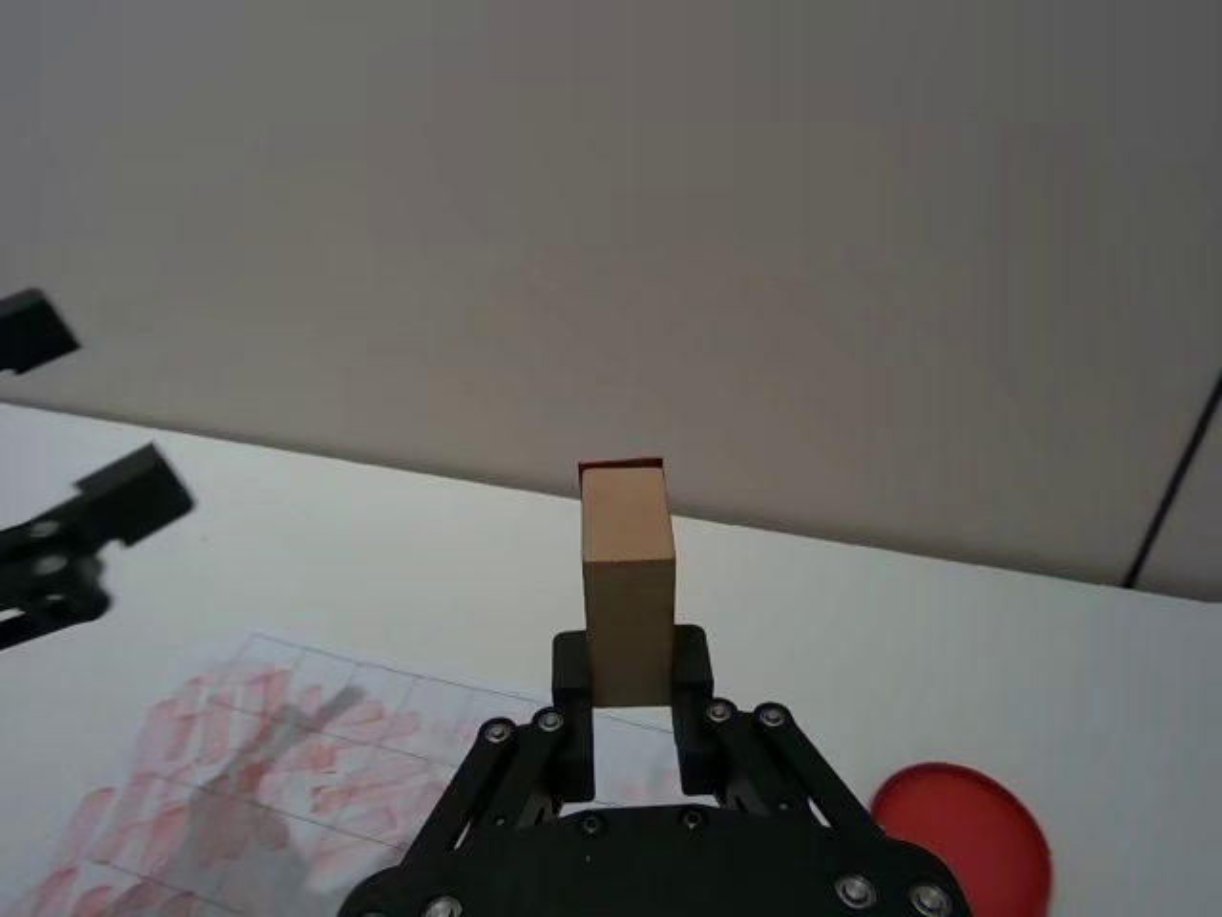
Judging by the image, how wide do you think the stamp is (inches)?
-> 0.7 inches
Length of the stamp (longest side)?
1) 1.1 inches 2) 4.2 inches 3) 2.1 inches 4) 8.4 inches
-> 3
depth of the stamp
1) 5.9 inches 2) 3.4 inches
-> 1
